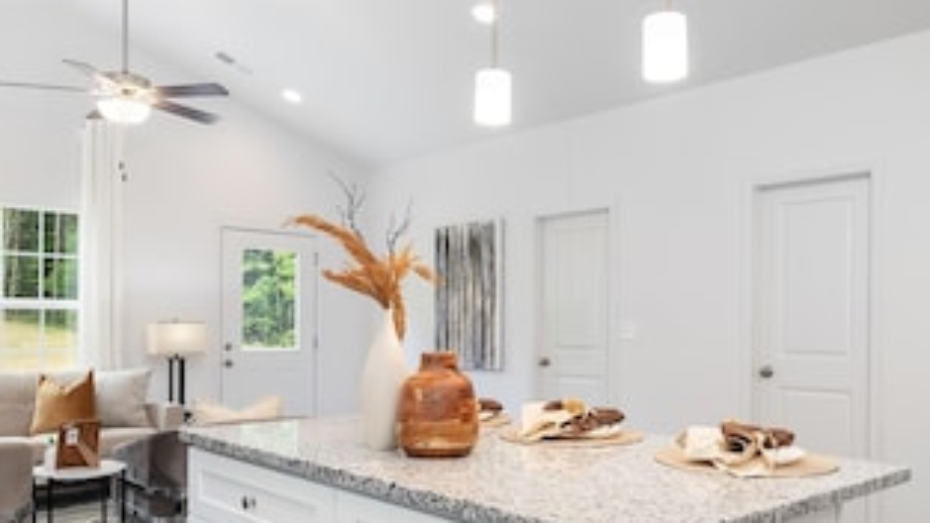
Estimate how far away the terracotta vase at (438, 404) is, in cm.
186.9
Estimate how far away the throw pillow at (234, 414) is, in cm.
359.8
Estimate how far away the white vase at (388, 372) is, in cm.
198.0
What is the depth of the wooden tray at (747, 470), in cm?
170.0
